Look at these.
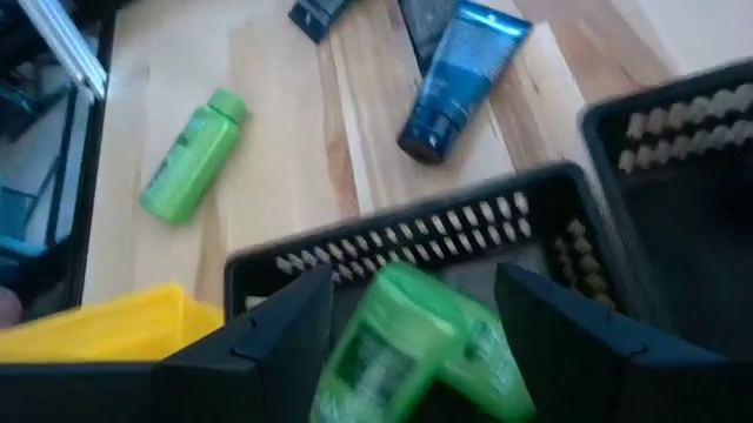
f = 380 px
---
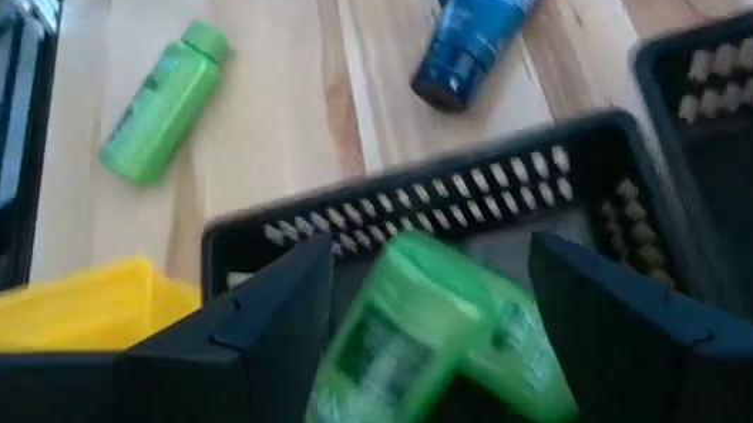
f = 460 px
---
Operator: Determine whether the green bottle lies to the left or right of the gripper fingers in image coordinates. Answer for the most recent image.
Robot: left
